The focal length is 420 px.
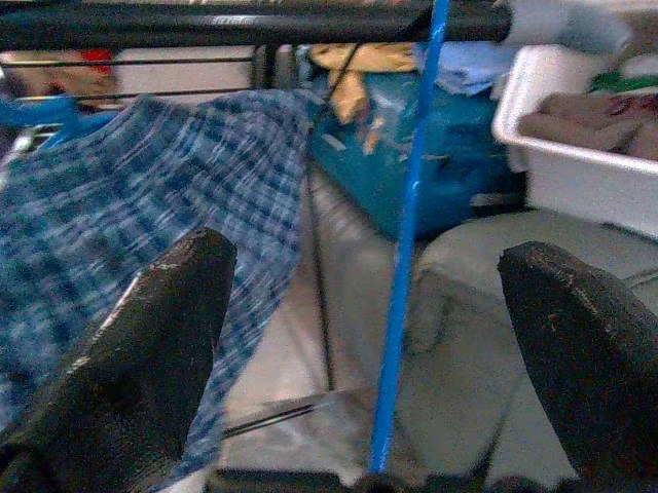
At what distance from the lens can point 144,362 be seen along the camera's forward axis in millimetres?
61

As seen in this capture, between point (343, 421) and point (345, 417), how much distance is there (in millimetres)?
12

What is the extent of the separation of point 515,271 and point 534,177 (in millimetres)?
624

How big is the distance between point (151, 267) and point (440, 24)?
20.8 centimetres

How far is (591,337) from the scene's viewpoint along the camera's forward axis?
0.228ft

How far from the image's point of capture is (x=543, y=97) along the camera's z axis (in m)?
0.624

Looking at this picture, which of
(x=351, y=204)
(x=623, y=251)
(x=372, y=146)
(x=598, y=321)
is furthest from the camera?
(x=351, y=204)

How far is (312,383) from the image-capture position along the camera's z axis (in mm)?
1007

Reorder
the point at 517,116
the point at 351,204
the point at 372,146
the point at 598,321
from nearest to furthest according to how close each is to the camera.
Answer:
the point at 598,321, the point at 517,116, the point at 372,146, the point at 351,204

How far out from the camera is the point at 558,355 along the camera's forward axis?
7.9 centimetres

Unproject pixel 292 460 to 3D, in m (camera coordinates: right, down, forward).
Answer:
(-0.075, 0.448, 0.848)

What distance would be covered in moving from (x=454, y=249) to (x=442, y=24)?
39.2 centimetres

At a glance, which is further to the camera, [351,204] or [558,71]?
[351,204]

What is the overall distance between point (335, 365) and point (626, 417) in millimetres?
1026

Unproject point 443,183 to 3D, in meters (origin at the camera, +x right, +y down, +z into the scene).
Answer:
(0.186, -0.095, 0.680)

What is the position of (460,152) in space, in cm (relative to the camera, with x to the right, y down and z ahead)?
(20.6, -14.0, 65.5)

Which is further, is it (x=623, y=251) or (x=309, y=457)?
(x=309, y=457)

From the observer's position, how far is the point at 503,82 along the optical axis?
640mm

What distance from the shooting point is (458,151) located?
65.3cm

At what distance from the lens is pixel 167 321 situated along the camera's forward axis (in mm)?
66

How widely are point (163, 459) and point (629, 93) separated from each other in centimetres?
75.2

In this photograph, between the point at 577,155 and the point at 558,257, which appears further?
the point at 577,155

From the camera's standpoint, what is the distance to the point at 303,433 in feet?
2.948
